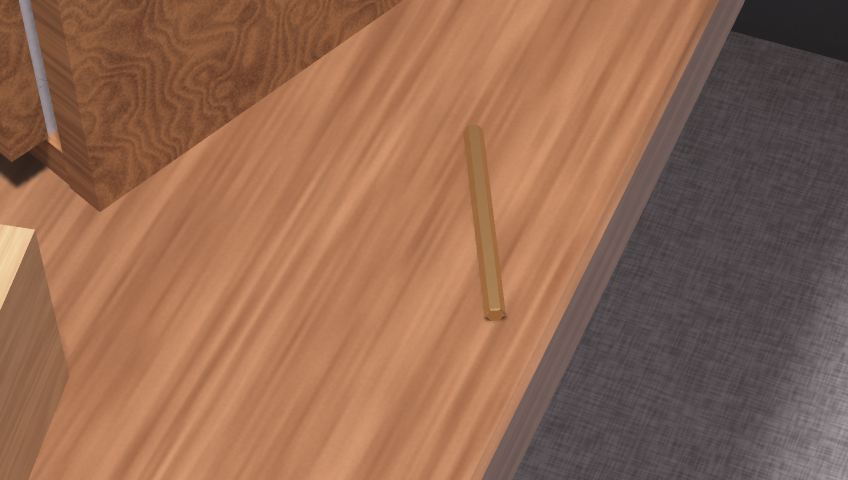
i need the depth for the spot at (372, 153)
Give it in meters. 0.608
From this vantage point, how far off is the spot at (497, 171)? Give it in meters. 0.602
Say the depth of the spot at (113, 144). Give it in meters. 0.586
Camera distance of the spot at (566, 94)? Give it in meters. 0.620
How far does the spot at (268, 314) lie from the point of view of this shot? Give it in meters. 0.573
